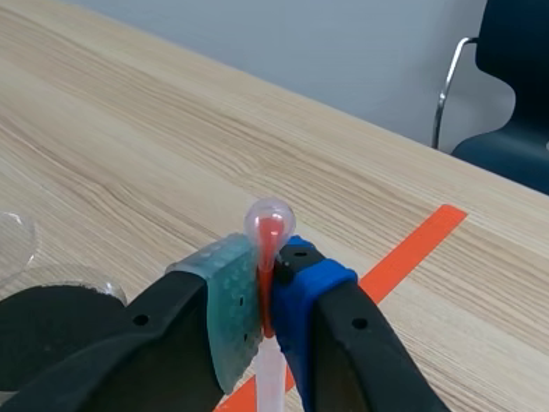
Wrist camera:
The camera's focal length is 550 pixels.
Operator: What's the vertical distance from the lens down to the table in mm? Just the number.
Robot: 239
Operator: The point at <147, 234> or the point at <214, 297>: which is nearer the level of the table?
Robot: point at <147, 234>
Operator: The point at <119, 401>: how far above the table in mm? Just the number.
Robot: 172
